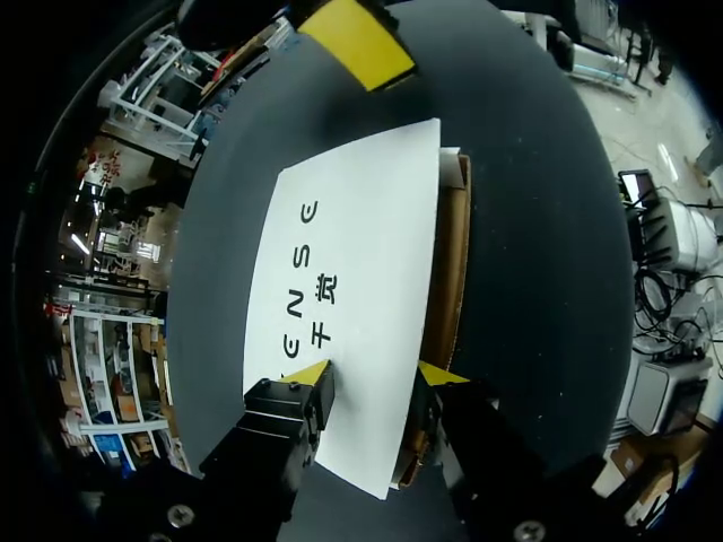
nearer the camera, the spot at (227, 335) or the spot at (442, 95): The spot at (442, 95).
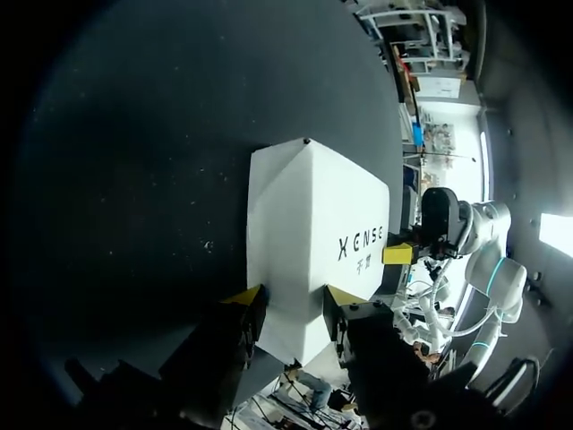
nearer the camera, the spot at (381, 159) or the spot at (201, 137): The spot at (201, 137).
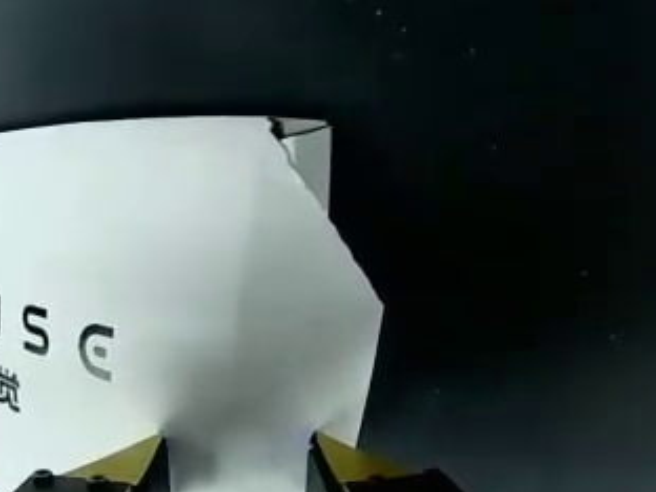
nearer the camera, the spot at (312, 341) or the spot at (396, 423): The spot at (312, 341).
